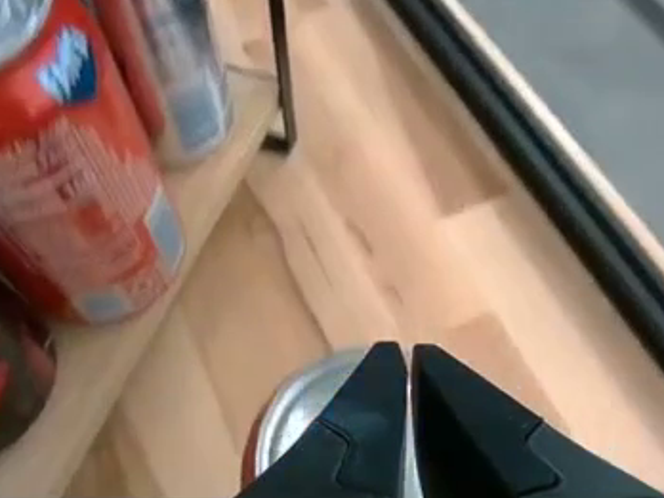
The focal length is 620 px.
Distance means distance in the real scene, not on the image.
Measured point to point, the spot at pixel (395,308) and the spot at pixel (384,180) are 2.9 inches apart.
Seen from the camera, the spot at pixel (344,145) lies at a depth of 13.5 inches.
The depth of the spot at pixel (184,310) is 11.7 inches.
Given the spot at pixel (338,361) and the spot at pixel (384,180), the farther one from the lens is the spot at pixel (384,180).
Of the spot at pixel (395,308) and the spot at pixel (81,212), the one farther from the camera is the spot at pixel (395,308).
The distance from the camera to the spot at pixel (275,432) is 5.6 inches.
The spot at pixel (275,432) and the spot at pixel (344,145) are 8.8 inches apart.
